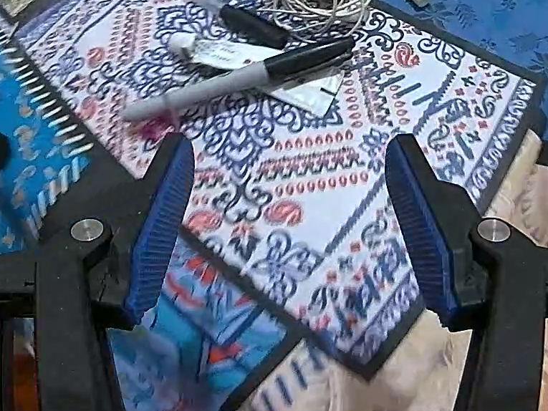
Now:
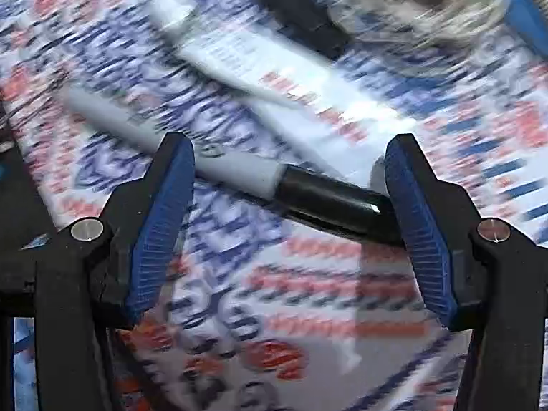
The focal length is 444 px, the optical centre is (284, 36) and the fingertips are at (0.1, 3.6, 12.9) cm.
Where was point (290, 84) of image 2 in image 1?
[259, 62]
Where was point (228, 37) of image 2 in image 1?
[220, 47]
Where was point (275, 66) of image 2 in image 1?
[249, 55]
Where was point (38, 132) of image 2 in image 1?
[112, 130]
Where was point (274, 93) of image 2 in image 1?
[252, 69]
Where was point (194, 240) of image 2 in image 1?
[222, 158]
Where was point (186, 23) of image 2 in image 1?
[194, 43]
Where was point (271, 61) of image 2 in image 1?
[246, 54]
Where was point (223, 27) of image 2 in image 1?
[216, 43]
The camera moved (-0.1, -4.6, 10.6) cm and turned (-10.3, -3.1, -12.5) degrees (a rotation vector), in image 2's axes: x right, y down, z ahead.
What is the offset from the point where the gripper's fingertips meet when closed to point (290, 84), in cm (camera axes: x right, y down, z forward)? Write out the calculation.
In image 1: (259, 62)
Lens distortion: small
Without the rotation = (259, 62) rotated by (10.3, 3.1, 12.5) degrees = (287, -21)
Parallax in y = -21 − 84 = -105 px
Pixels from centre = -21 − 36 = -57 px
Depth = (focal length × move down − pixels from centre × move ahead) / parallax = (444 × (-4.6) − (-57) × 10.6) / (-105) = (-2042.4 − (-604.2)) / (-105) = -1438.2 / (-105) = 13.7 cm
Right of the camera = (x − centre x) × depth / focal length = (290 − 284) × 13.7 / 444 = 0.2 cm
Down from the camera = (y − centre y) × depth / focal length = (84 − 36) × 13.7 / 444 = 1.5 cm
Offset = (right, down, depth) − fingertips = (0.2, 1.5, 13.7) − (0.1, 3.6, 12.9) = (0.1, -2.1, 0.8) cm
If I closed now, would that point be between the fingertips? no
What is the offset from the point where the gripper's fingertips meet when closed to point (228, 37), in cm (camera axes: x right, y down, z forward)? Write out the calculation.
In image 1: (220, 47)
Lens distortion: small
Without the rotation = (220, 47) rotated by (10.3, 3.1, 12.5) degrees = (251, -44)
Parallax in y = -44 − 37 = -81 px
Pixels from centre = -44 − 36 = -80 px
Depth = (focal length × move down − pixels from centre × move ahead) / parallax = (444 × (-4.6) − (-80) × 10.6) / (-81) = (-2042.4 − (-848)) / (-81) = -1194.4 / (-81) = 14.7 cm
Right of the camera = (x − centre x) × depth / focal length = (228 − 284) × 14.7 / 444 = -1.9 cm
Down from the camera = (y − centre y) × depth / focal length = (37 − 36) × 14.7 / 444 = 0.0 cm
Offset = (right, down, depth) − fingertips = (-1.9, 0.0, 14.7) − (0.1, 3.6, 12.9) = (-2.0, -3.6, 1.8) cm
If I closed now, would that point be between the fingertips? no
